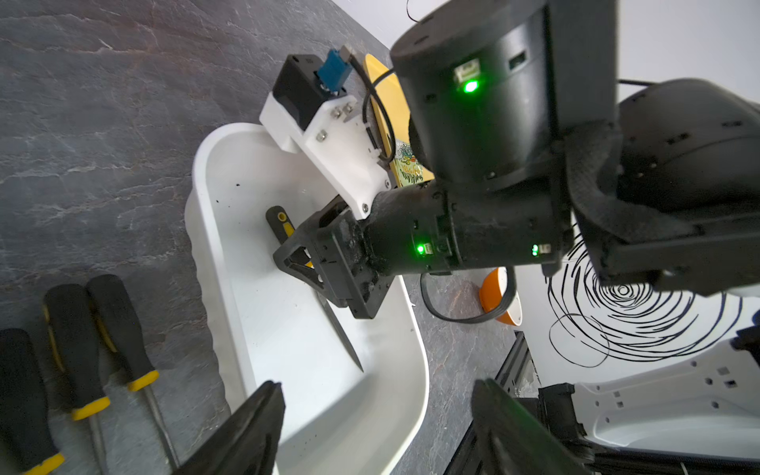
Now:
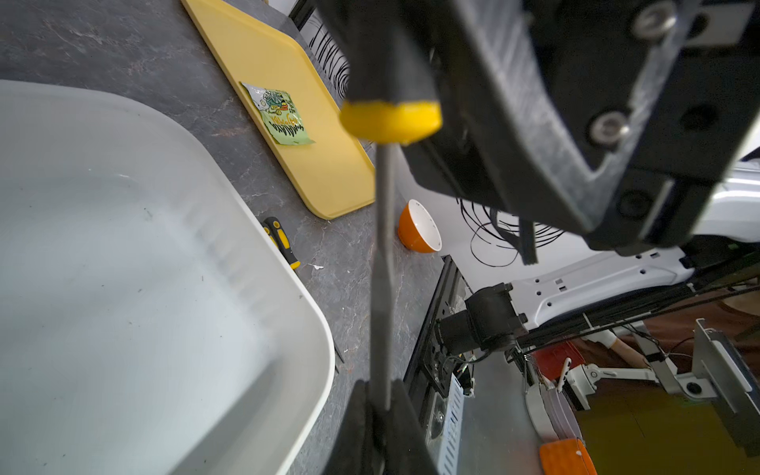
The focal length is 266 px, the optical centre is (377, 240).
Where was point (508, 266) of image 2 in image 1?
[592, 369]
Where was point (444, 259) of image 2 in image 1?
[516, 334]
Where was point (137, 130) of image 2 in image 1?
hidden
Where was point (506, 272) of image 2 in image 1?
[585, 373]
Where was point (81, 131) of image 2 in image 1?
[310, 166]
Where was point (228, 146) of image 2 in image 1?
hidden
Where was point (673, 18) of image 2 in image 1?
out of view
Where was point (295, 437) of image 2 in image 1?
[391, 450]
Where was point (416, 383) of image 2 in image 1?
[470, 452]
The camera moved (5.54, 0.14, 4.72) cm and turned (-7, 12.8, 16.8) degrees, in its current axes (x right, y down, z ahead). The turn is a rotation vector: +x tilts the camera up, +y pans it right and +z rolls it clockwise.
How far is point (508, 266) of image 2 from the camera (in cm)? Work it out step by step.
Same point in image 1: (592, 369)
Lens distortion: small, but non-square pixels can throw off triangulation
Depth ≈ 72.0 cm
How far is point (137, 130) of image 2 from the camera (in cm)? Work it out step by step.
Same point in image 1: hidden, so can't triangulate
Depth ≈ 18.5 cm
